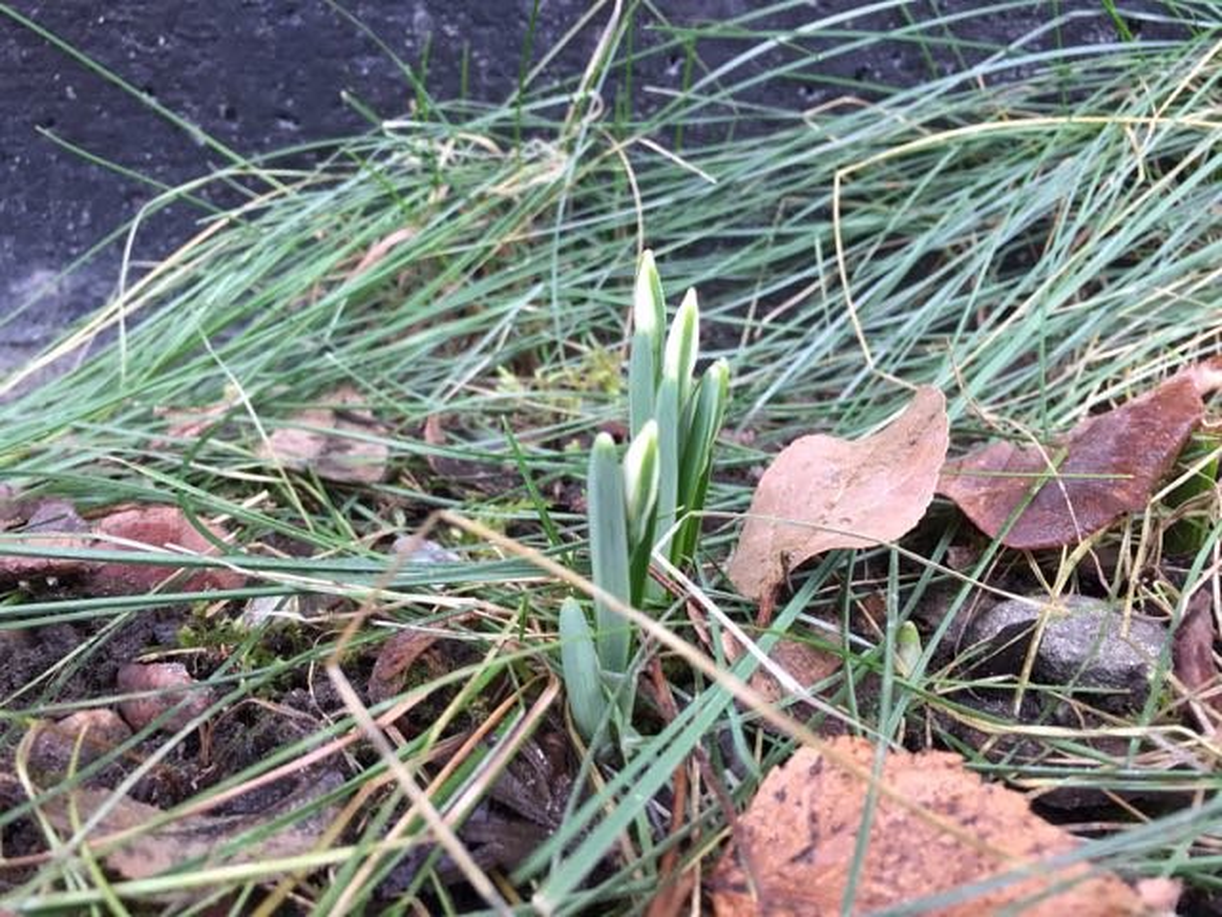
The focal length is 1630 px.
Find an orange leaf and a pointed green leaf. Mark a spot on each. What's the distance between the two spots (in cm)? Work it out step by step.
Orange leaf: at (1083, 469), depth ≈ 35.8 cm
Pointed green leaf: at (699, 455), depth ≈ 31.5 cm
Difference in the image plane ≈ 8.7 cm
Depth difference = 35.8 − 31.5 = 4.3 cm
Total distance = √(difference in the image plane² + depth difference²) = √(8.7² + 4.3²) = 9.7 cm
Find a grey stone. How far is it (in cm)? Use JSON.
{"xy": [1070, 646], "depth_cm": 32.9}
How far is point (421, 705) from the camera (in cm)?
32.1
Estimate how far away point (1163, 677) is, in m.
0.32
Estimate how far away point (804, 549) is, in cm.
33.7
